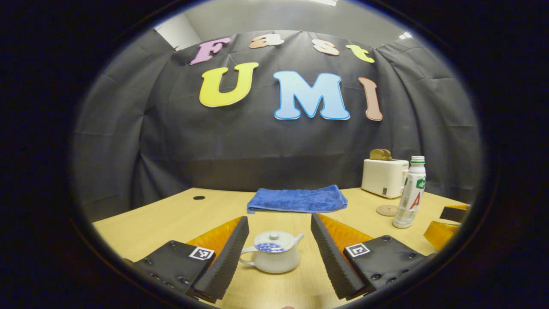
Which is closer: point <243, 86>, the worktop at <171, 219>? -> The worktop at <171, 219>
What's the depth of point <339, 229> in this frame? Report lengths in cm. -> About 9.4 centimeters
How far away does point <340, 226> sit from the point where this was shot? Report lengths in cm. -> About 10.0 centimeters
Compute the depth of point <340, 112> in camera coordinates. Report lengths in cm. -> About 60.3 centimeters
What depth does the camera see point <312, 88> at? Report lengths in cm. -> About 60.7 centimeters
